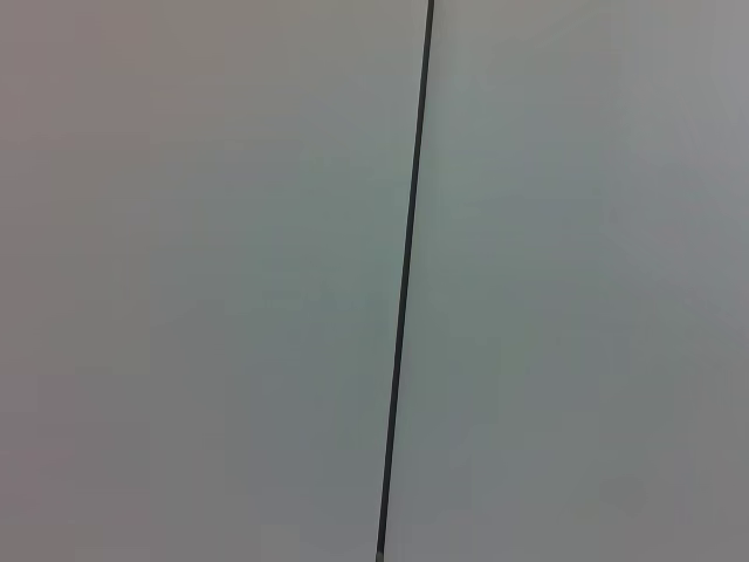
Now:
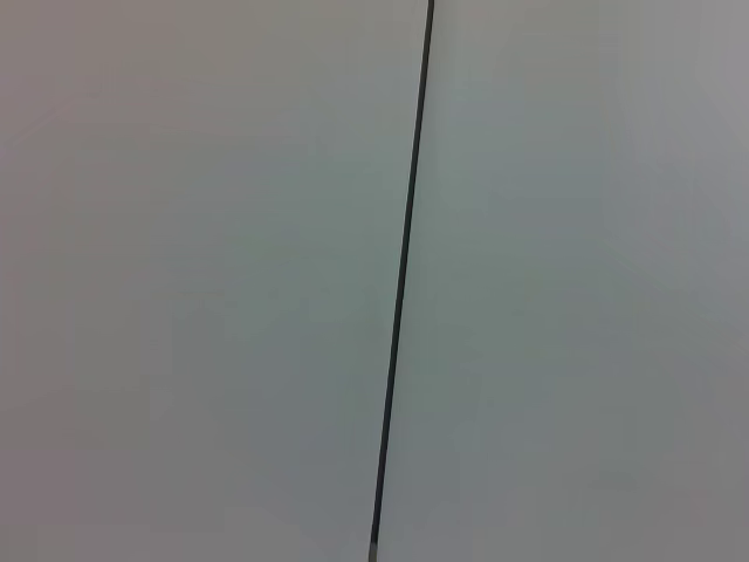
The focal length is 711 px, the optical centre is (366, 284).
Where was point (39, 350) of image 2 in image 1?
[50, 366]
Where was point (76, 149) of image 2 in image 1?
[84, 170]
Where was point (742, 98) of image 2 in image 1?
[738, 105]
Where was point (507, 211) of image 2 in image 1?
[506, 221]
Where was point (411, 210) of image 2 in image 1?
[411, 222]
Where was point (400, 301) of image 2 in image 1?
[403, 312]
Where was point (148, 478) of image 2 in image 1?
[156, 489]
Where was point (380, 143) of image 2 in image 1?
[380, 157]
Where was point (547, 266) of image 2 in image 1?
[546, 275]
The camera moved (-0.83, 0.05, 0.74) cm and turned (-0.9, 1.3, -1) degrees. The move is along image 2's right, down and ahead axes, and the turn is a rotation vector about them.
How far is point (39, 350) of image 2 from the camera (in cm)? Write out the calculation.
Same point in image 1: (50, 366)
Lens distortion: small
Without the rotation = (50, 366) rotated by (0.9, -1.3, 1) degrees = (30, 350)
Shift in x = 30 - 39 = -9 px, too small to triangulate
Depth ≈ 34.7 cm
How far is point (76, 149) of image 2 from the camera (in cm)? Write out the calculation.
Same point in image 1: (84, 170)
Lens distortion: small
Without the rotation = (84, 170) rotated by (0.9, -1.3, 1) degrees = (67, 152)
Shift in x = 67 - 76 = -9 px, too small to triangulate
Depth ≈ 36.2 cm
